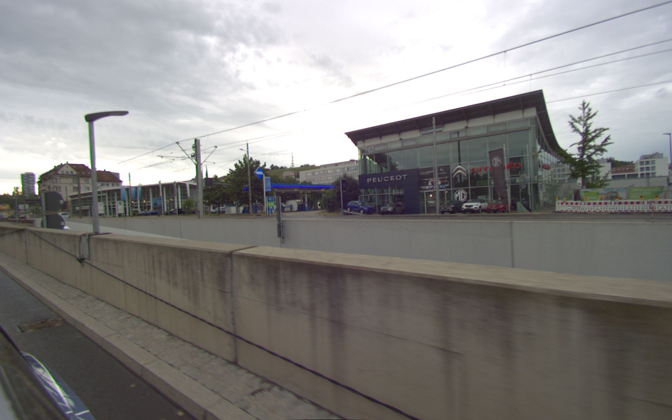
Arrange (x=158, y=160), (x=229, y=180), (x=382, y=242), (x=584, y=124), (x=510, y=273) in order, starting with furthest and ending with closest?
(x=229, y=180) → (x=584, y=124) → (x=158, y=160) → (x=382, y=242) → (x=510, y=273)

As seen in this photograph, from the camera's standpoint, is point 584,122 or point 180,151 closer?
point 180,151

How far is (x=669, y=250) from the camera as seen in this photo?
26.2 feet

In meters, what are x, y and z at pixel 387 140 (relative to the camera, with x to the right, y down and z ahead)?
(8.05, -9.32, 49.00)

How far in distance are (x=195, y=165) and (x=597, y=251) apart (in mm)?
28847

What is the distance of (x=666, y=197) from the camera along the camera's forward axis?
29.3 m

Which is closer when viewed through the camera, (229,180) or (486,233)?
(486,233)

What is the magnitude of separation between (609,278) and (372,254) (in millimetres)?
7090

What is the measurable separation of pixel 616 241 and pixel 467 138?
119 ft

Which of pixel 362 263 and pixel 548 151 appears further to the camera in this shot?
pixel 548 151

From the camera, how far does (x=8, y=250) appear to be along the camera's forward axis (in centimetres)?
1181

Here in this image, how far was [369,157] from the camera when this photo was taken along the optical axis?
50.8 m

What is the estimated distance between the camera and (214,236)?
68.2ft

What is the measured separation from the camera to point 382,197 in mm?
49800

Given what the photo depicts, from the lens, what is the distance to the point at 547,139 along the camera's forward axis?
140 ft

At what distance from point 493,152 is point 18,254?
37850 mm

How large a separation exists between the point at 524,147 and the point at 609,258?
39.3m

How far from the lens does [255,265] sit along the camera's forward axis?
1818cm

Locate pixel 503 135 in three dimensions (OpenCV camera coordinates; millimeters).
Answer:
(19494, -8067, 39515)

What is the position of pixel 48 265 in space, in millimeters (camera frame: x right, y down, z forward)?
(-6231, 1224, 7720)

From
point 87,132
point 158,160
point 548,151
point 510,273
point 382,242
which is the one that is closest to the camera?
point 87,132

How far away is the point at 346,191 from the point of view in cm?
5358

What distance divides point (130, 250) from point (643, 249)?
32.5m
